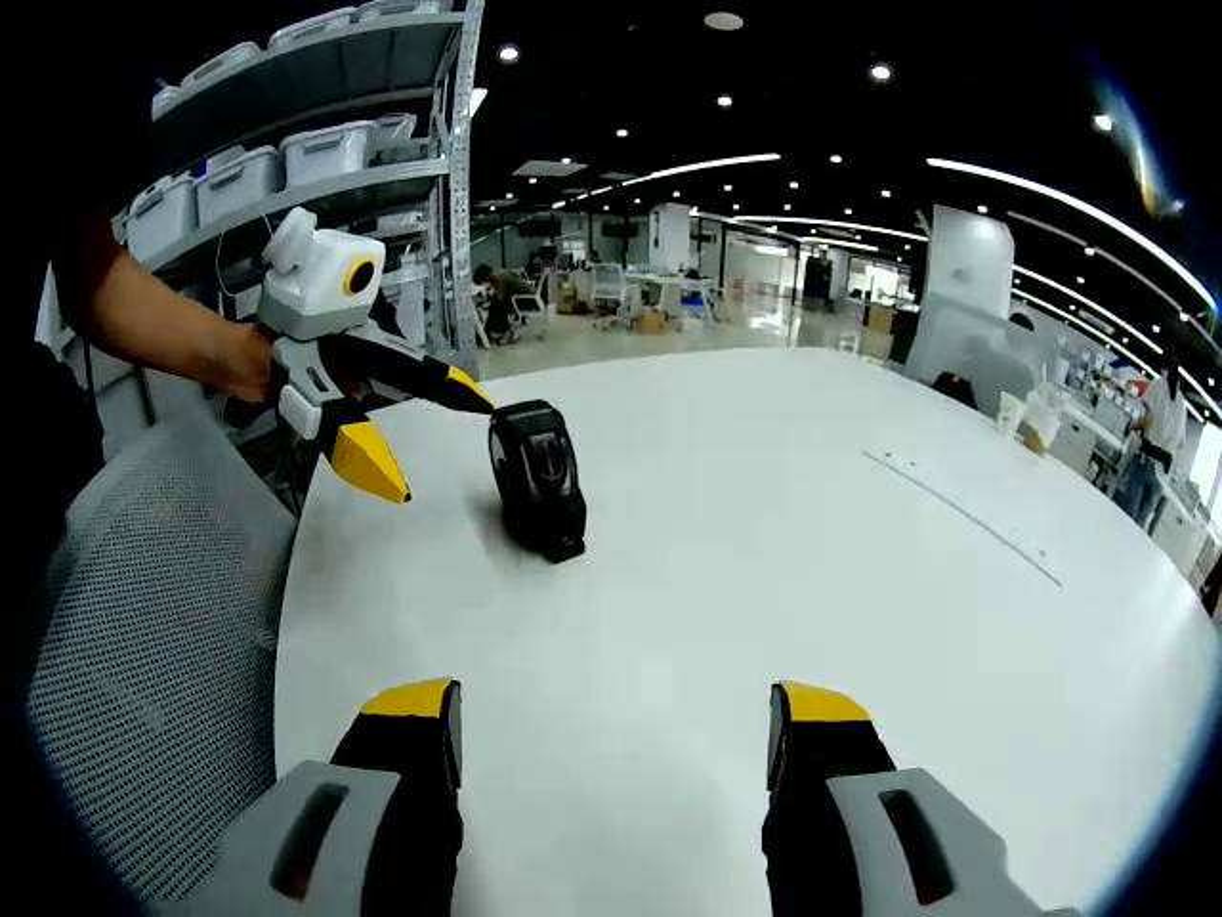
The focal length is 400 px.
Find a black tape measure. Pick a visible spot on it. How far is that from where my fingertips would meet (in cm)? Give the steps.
Where the fingertips would meet: pixel (628, 672), depth: about 12.5 cm
Black tape measure: pixel (527, 434), depth: about 24.6 cm
Ahead = object depth - fingertip depth = 24.6 - 12.5 = 12.1 cm
Right of the fingertips: about -5.9 cm
Down from the fingertips: about -9.5 cm
Straight-line distance = sqrt(ahead^2 + right^2 + down^2) = sqrt(12.1^2 + (-5.9)^2 + (-9.5)^2) = 16.5 cm
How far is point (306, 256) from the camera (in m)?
0.15
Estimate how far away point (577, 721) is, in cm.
16.3
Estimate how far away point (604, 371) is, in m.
0.62
